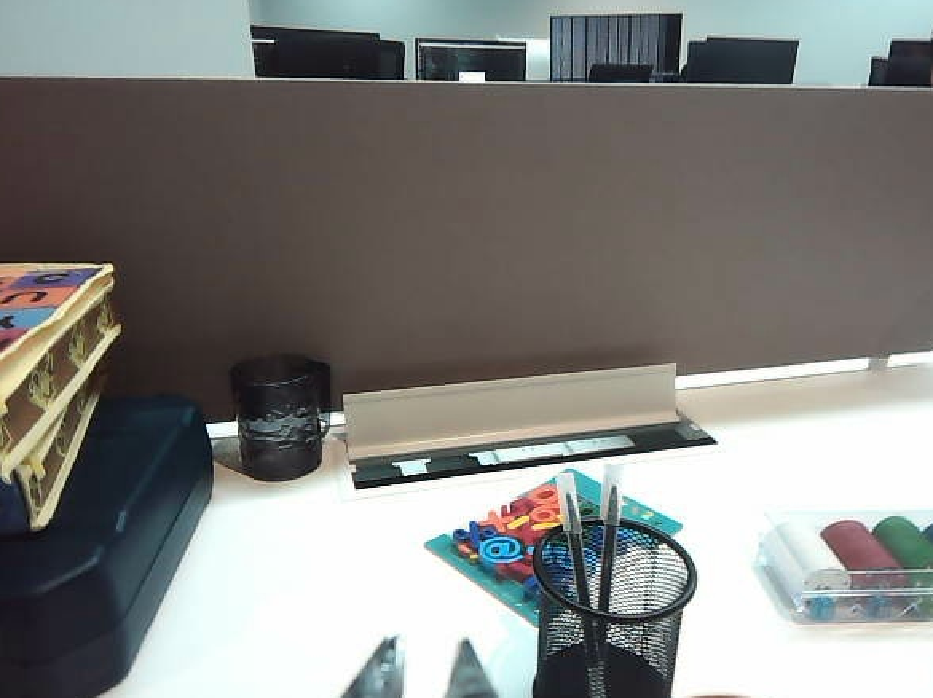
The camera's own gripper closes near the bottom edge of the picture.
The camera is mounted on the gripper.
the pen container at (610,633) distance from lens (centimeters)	37.1
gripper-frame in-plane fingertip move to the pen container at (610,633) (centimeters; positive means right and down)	(6.5, 21.5)
